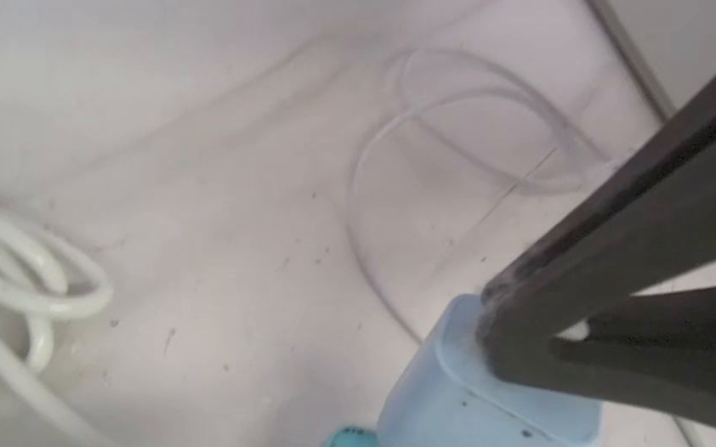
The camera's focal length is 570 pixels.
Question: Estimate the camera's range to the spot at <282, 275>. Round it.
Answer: Its depth is about 9 inches.

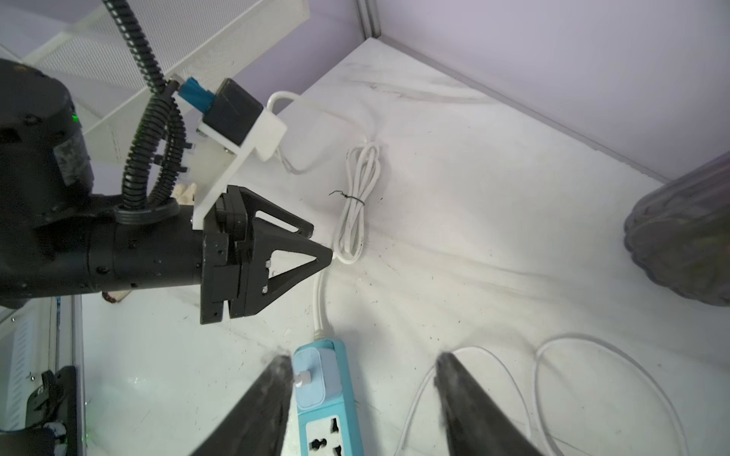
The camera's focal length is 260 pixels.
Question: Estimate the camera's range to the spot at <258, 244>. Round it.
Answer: Its depth is about 7 inches.

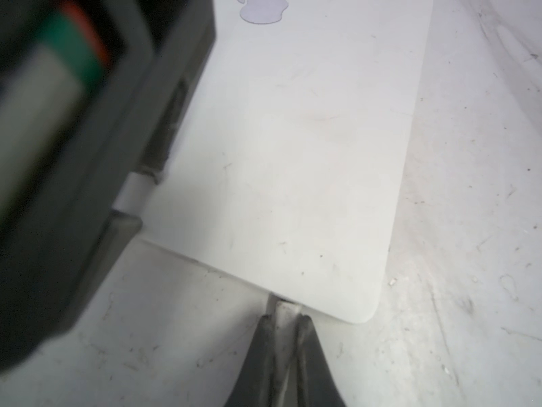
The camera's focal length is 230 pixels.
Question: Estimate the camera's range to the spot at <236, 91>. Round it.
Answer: Its depth is about 5 inches.

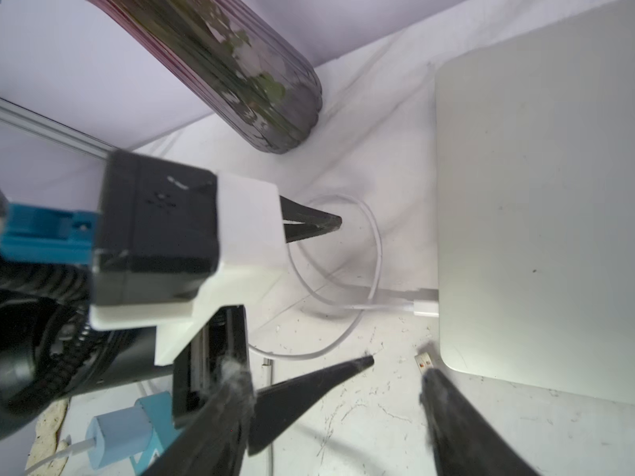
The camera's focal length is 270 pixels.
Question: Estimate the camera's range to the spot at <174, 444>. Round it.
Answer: Its depth is about 3 inches.

